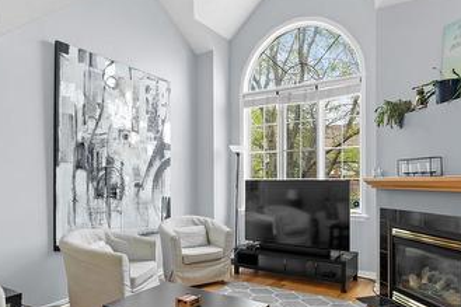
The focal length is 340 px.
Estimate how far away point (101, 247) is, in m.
3.233
